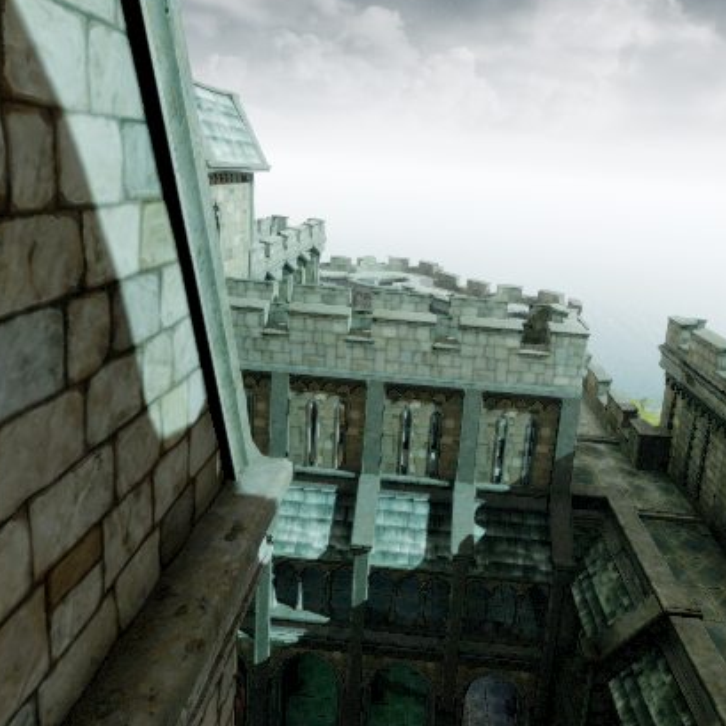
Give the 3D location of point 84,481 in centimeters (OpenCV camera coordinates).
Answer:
(-108, 44, 239)

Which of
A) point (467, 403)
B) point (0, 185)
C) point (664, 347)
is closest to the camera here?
point (0, 185)

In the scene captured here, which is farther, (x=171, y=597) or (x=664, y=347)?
(x=664, y=347)

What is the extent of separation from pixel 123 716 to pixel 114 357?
142 cm

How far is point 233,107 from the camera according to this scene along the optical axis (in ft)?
73.1

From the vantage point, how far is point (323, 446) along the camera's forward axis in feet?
66.3

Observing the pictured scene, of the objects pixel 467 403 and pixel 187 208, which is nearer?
pixel 187 208

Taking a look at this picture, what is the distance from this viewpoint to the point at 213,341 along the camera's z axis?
338 cm

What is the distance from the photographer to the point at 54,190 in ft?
6.30

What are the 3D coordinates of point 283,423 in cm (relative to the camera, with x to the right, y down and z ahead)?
(-262, 187, 1981)

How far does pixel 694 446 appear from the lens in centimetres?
2000

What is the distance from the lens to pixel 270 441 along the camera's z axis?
20088 millimetres

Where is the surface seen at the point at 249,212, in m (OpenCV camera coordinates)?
(-4.83, -6.60, 24.11)

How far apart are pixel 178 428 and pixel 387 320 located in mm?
15174

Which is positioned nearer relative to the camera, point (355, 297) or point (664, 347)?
point (664, 347)

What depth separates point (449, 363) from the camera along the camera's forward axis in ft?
60.5

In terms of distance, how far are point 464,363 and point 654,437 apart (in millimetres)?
9283

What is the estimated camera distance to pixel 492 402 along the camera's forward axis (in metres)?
18.9

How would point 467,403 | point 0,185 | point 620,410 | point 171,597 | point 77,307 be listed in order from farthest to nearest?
point 620,410
point 467,403
point 171,597
point 77,307
point 0,185

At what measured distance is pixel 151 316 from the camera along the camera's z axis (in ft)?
8.97

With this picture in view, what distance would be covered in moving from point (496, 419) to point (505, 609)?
814 cm

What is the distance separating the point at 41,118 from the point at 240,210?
22305 millimetres

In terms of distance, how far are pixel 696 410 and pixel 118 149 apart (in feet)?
72.1
